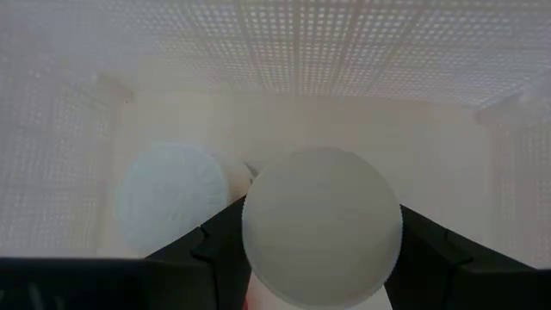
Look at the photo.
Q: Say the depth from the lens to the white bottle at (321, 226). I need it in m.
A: Approximately 0.074 m
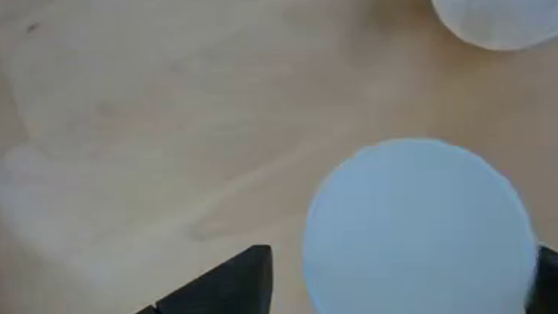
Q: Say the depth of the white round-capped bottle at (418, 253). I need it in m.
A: Approximately 0.088 m
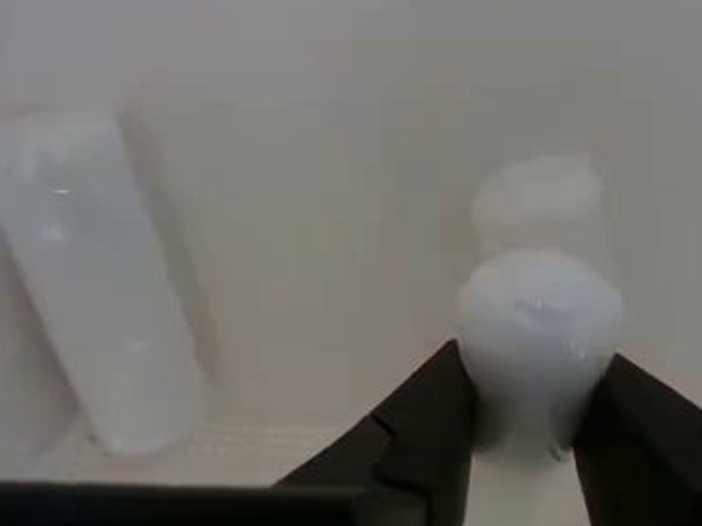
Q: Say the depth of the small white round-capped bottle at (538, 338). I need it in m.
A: Approximately 0.084 m
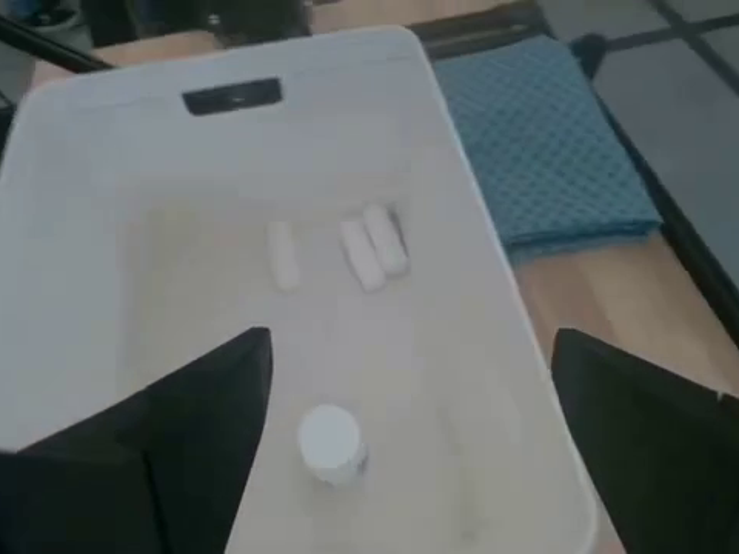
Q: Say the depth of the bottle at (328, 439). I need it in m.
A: Approximately 0.343 m
